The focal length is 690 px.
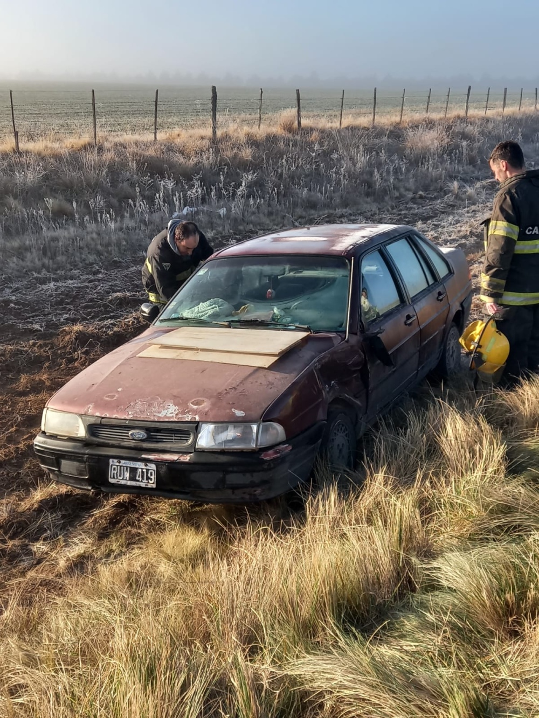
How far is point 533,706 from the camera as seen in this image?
204cm

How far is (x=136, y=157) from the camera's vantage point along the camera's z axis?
15445 millimetres

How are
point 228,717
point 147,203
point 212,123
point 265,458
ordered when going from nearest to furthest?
point 228,717 < point 265,458 < point 147,203 < point 212,123

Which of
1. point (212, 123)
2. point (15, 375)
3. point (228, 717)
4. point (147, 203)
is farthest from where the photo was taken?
point (212, 123)

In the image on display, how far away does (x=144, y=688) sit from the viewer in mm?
2207

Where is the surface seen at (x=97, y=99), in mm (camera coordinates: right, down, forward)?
(-16785, -25349, 67688)

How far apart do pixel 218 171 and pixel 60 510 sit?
12.7 metres

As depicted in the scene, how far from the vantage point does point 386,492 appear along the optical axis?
352 cm

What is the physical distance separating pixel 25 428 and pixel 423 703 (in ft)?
14.0

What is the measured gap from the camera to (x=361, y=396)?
435 centimetres

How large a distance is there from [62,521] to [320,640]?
7.22 ft

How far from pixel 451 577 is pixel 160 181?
12985mm

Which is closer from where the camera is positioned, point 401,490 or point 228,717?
point 228,717

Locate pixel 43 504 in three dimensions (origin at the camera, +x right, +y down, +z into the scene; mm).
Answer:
(-1430, 921, 4379)

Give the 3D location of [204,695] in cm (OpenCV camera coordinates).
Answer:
(-21, 108, 221)

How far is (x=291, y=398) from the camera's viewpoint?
364cm

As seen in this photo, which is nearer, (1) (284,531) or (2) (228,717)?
(2) (228,717)

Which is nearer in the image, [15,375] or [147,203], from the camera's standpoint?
[15,375]

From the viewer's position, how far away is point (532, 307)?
5371mm

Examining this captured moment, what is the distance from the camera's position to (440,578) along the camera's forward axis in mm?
2771

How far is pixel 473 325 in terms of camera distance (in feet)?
17.8

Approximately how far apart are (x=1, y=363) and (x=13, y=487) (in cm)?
252

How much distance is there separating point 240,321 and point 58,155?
39.9 feet
